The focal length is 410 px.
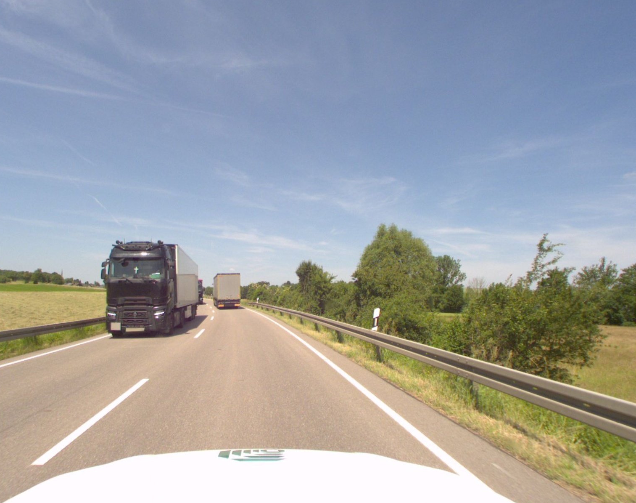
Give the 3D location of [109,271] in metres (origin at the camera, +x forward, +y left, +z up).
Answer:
(15.93, 8.75, -0.77)

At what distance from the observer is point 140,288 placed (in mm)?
15908

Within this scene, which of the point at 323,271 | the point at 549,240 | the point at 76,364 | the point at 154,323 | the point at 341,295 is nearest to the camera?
the point at 76,364

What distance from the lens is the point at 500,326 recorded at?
1172 centimetres

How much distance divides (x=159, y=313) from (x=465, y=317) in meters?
11.5

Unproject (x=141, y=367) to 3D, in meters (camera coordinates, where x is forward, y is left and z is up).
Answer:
(8.33, 3.91, -2.53)

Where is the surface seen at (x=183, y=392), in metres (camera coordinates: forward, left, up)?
(6.16, 2.19, -2.24)

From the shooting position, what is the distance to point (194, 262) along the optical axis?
90.3 feet

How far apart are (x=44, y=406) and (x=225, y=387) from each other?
2.77 metres

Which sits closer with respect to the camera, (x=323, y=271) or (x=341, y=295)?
(x=341, y=295)

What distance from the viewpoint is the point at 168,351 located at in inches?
426

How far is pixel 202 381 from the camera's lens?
23.1ft

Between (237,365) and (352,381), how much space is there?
9.29 ft

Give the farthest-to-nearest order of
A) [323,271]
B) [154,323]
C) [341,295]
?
[323,271]
[341,295]
[154,323]

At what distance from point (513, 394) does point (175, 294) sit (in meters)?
15.2

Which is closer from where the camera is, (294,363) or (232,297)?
(294,363)

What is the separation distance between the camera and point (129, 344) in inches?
498

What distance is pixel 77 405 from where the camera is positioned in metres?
5.21

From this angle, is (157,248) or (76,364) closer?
(76,364)

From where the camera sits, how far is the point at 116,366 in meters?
8.37

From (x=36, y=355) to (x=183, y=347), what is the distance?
414 cm

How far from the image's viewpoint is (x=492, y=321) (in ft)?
39.6

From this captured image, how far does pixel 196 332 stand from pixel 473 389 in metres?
13.1
